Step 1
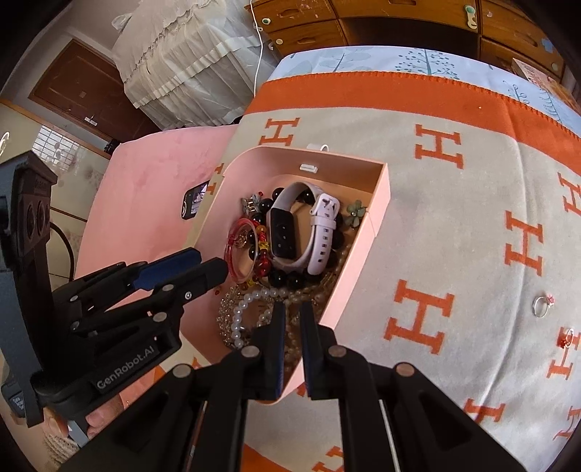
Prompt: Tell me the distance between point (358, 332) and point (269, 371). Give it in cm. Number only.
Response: 10.3

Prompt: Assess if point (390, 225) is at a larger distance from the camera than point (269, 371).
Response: Yes

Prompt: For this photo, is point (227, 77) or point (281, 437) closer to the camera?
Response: point (281, 437)

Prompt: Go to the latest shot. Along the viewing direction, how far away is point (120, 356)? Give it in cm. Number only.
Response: 6.2

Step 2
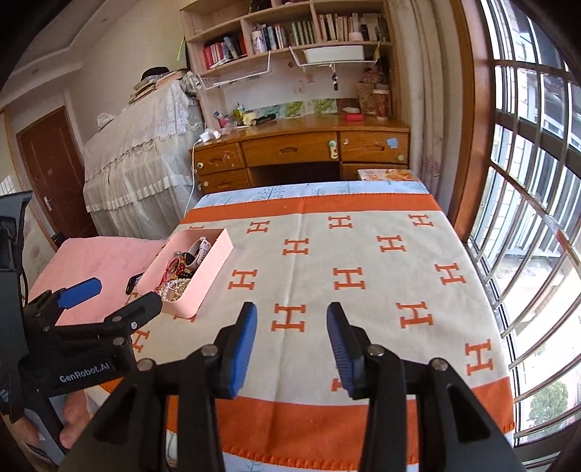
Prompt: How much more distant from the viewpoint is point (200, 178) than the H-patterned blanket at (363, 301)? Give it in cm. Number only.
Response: 92.8

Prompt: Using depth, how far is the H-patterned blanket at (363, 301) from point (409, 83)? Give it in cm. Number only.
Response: 93.5

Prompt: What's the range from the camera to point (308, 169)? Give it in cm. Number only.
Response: 112.7

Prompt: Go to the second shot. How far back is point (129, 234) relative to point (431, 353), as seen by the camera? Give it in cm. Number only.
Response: 131.3

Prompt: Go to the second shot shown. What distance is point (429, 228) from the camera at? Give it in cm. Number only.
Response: 38.2

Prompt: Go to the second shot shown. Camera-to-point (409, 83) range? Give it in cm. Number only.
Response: 63.8

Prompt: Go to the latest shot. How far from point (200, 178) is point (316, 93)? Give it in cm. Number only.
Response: 94.1

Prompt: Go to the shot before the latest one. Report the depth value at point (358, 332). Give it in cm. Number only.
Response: 15.1

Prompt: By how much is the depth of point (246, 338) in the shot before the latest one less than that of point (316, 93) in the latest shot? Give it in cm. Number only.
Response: 103.1

